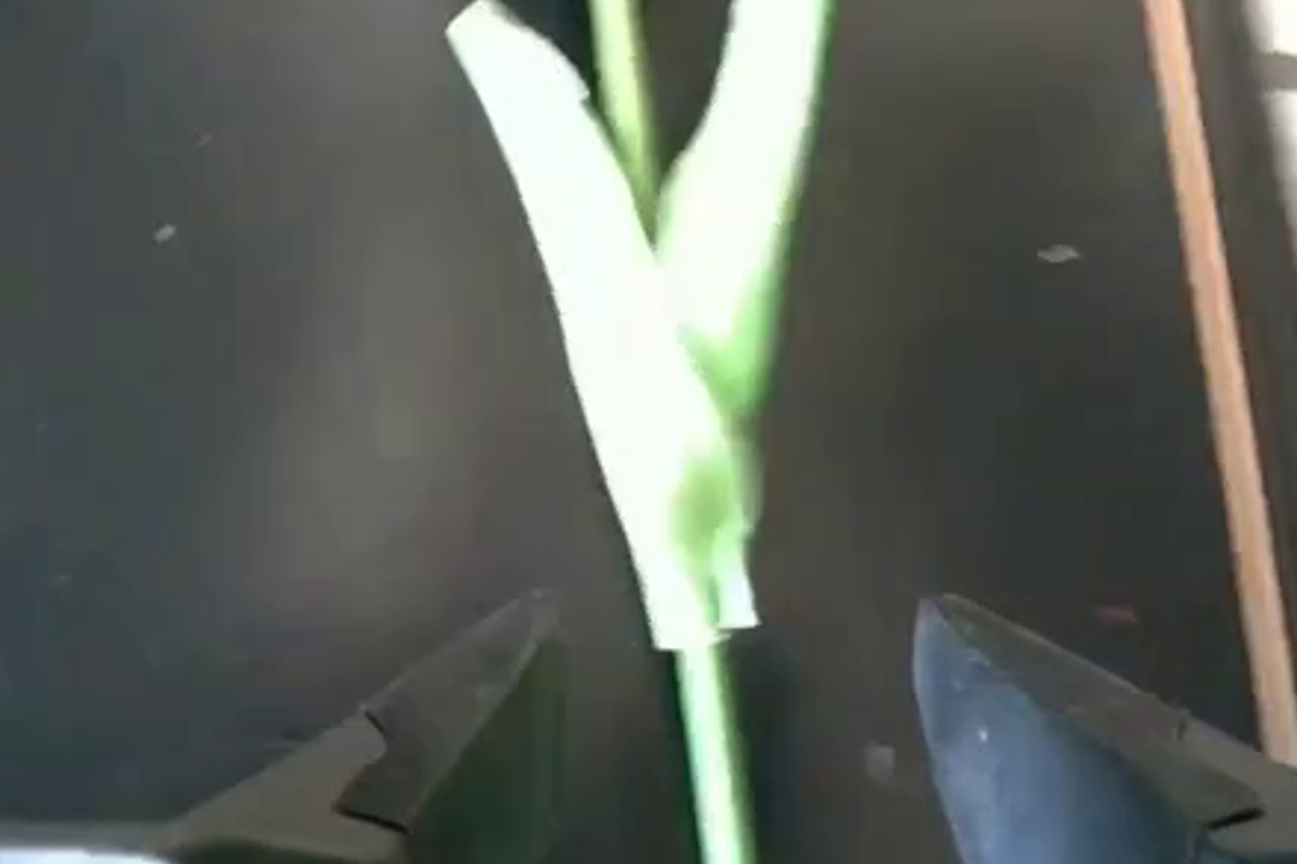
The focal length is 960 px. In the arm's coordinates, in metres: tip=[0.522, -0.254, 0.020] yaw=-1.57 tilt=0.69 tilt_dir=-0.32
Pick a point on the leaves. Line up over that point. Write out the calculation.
Leaves: at (676, 381)
Where the gripper would land: (709, 660)
Gap right in the picture ≈ -0.006 m
Gap up in the picture ≈ 0.036 m
Picture right, in the arm's axes = (cos(yaw), sin(yaw)) = (cos(-1.57), sin(-1.57)) = (0.001, -1.000)
Picture up, in the arm's axes = (-sin(yaw), cos(yaw)) = (1.000, 0.001)
Move = gap right × picture right + gap up × picture up = -0.006 × (0.001, -1.000) + 0.036 × (1.000, 0.001) = (0.036, 0.006) m
New position = tip + move = (0.522, -0.254) + (0.036, 0.006) = (0.558, -0.248) m
Length of the move = √(0.036² + 0.006²) = 0.036 m
Lined up already (within 0.02 m)? 0.036 ≥ 0.02, so no
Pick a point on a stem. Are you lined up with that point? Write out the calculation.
Stem: at (717, 779)
Where the gripper would land: (709, 660)
Gap right in the picture ≈ 0.001 m
Gap up in the picture ≈ -0.015 m
Picture right, in the arm's axes = (cos(yaw), sin(yaw)) = (cos(-1.57), sin(-1.57)) = (0.001, -1.000)
Picture up, in the arm's axes = (-sin(yaw), cos(yaw)) = (1.000, 0.001)
Move = gap right × picture right + gap up × picture up = 0.001 × (0.001, -1.000) + (-0.015) × (1.000, 0.001) = (-0.015, -0.001) m
New position = tip + move = (0.522, -0.254) + (-0.015, -0.001) = (0.507, -0.255) m
Length of the move = √((-0.015)² + (-0.001)²) = 0.015 m
Lined up (within 0.02 m)? 0.015 < 0.02, so yes
